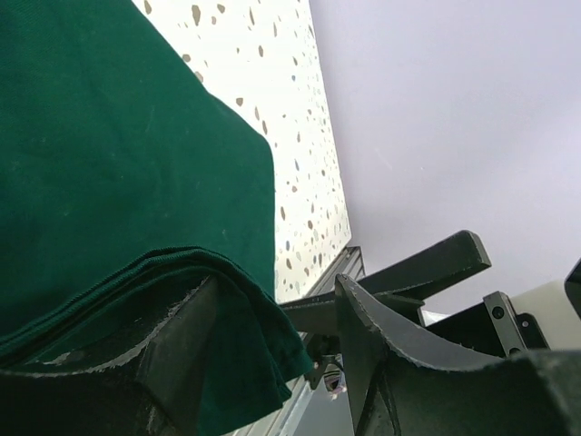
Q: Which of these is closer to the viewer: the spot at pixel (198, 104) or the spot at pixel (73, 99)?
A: the spot at pixel (73, 99)
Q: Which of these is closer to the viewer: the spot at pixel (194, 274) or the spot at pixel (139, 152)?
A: the spot at pixel (194, 274)
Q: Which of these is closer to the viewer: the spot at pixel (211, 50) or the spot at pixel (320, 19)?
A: the spot at pixel (211, 50)
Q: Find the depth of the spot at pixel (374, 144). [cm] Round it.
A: approx. 76cm
